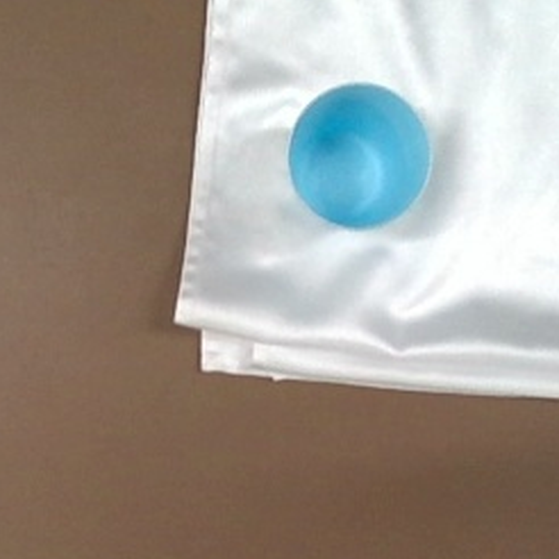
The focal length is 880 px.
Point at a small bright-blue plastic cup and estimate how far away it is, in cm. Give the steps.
Pixel: (357, 142)
Edge pixels: (359, 85), (359, 226)
Size in the image = 226 − 85 = 141 px
Real size ≈ 7.4 cm
Distance = focal length × real size ÷ size in the image = 880 × 7.4 ÷ 141 = 46.2 cm
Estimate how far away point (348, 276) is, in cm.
54.3
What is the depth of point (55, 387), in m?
0.566
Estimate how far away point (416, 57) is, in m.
0.530
